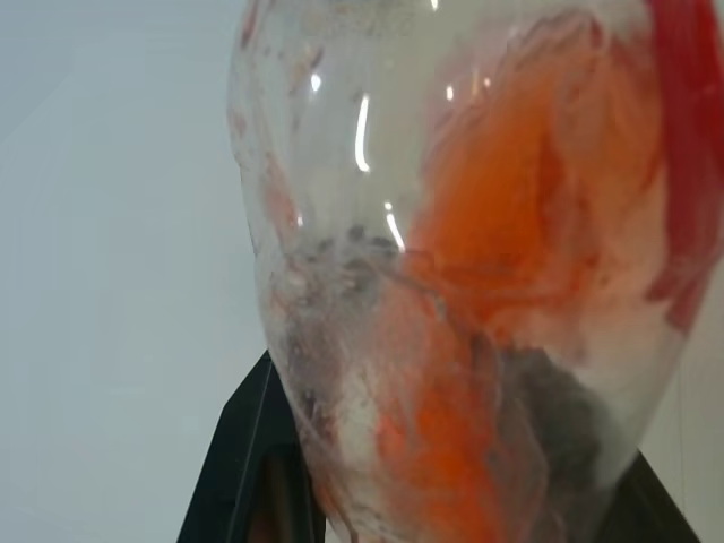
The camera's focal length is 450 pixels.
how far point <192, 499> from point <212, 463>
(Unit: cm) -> 0.5 centimeters
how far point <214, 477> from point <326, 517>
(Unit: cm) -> 1.8 centimeters
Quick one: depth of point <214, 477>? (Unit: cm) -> 6.4 centimeters
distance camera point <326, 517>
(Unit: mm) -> 68 millimeters
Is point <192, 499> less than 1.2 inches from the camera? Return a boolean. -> false
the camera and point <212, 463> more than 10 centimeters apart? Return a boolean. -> false
